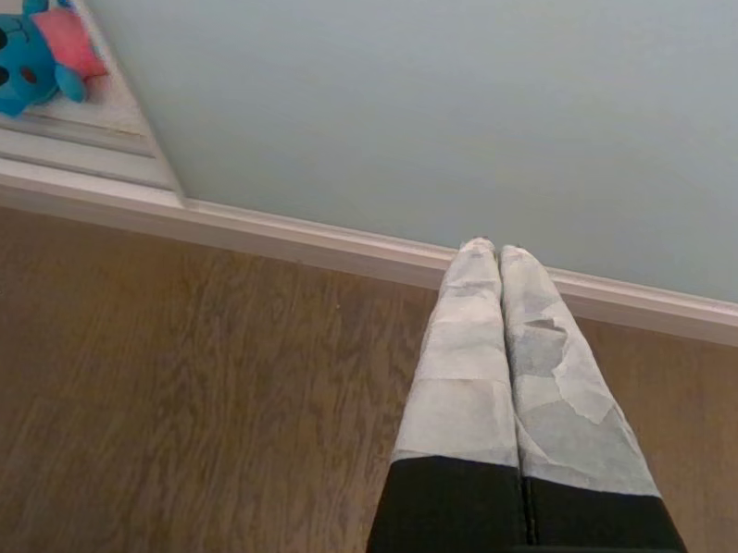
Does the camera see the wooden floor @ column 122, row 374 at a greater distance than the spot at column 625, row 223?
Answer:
Yes.
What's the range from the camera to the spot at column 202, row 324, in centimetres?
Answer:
Roughly 72.8 centimetres.
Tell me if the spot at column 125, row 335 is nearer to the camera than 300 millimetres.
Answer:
No.
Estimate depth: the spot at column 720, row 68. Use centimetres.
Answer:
Roughly 40.6 centimetres.
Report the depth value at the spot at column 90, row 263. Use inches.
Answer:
Roughly 30.1 inches.
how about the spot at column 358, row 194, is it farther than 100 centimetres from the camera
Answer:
No.
